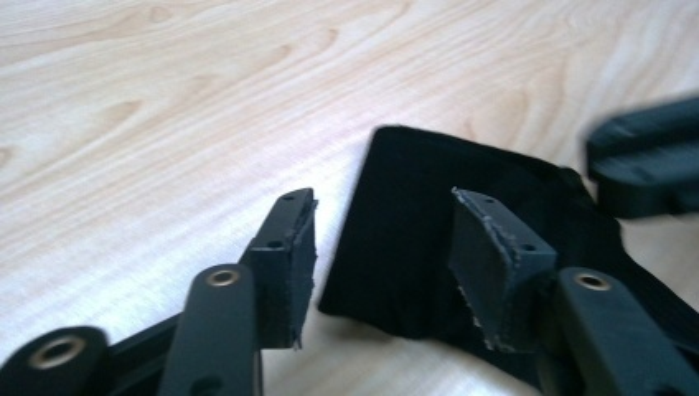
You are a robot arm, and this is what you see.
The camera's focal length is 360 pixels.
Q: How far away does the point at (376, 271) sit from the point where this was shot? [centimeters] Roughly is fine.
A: 13
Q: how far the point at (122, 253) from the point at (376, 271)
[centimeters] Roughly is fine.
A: 9
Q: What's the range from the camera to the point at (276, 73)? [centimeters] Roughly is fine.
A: 19
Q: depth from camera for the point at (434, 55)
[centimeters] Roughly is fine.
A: 22
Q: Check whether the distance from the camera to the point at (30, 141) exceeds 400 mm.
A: no
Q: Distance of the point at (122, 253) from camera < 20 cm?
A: yes
